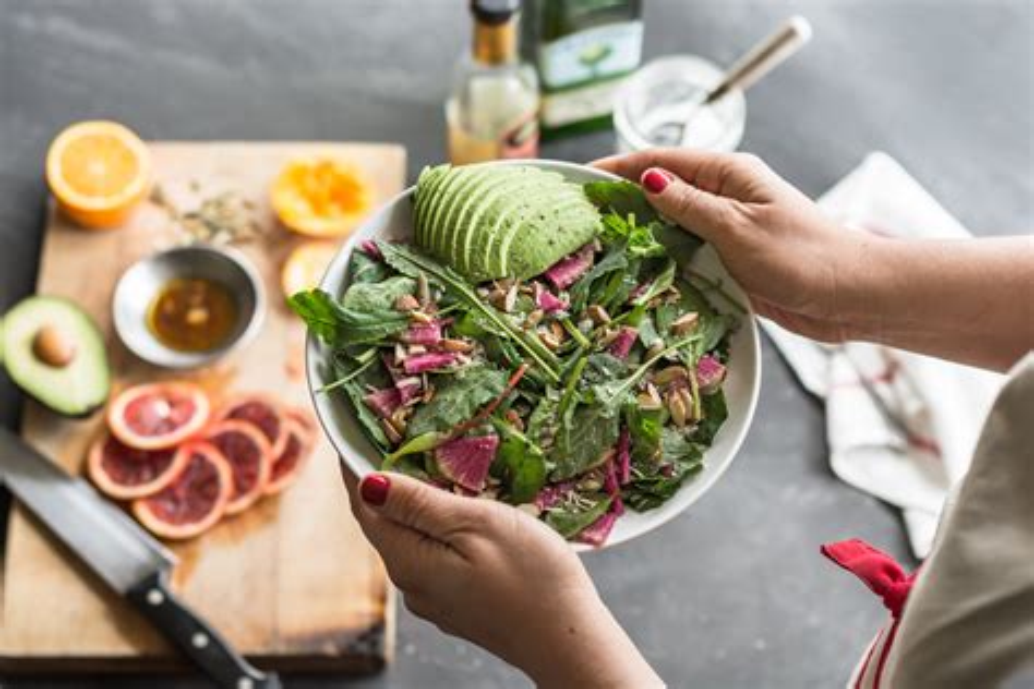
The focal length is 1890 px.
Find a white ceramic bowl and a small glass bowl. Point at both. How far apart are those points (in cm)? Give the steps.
White ceramic bowl: pixel (629, 522), depth ~ 93.9 cm
Small glass bowl: pixel (675, 99), depth ~ 129.6 cm
Gap in the image plane ~ 26.2 cm
Depth gap = 129.6 - 93.9 = 35.7 cm
Total distance = sqrt(gap in the image plane**2 + depth gap**2) = sqrt(26.2**2 + 35.7**2) = 44.3 cm
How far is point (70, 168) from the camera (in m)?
1.275
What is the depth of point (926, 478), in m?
1.228
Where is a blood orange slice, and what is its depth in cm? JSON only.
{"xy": [158, 415], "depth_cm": 123.0}
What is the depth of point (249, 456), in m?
1.214
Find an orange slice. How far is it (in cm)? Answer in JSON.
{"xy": [99, 173], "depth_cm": 127.8}
